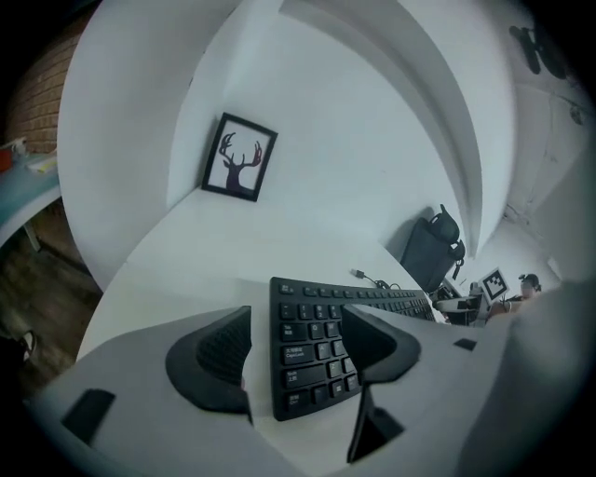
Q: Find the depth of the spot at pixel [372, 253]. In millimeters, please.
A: 499
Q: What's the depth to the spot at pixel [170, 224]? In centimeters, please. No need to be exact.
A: 18
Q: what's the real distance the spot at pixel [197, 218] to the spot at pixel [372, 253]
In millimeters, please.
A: 548
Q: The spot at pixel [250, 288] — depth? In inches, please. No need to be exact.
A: 7
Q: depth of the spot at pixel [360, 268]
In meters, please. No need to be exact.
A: 0.36
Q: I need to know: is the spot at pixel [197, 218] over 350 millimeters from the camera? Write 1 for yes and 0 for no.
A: 0
